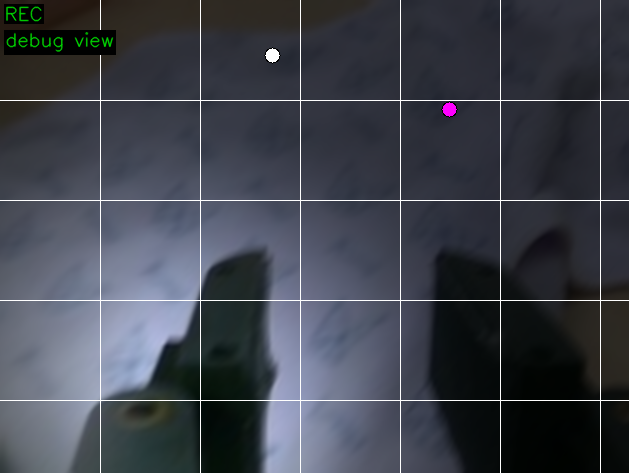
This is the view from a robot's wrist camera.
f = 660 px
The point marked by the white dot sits 16.4 in from the camera.
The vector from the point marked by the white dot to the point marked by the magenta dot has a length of 5.1 in.
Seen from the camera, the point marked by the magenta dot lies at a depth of 13.6 in.
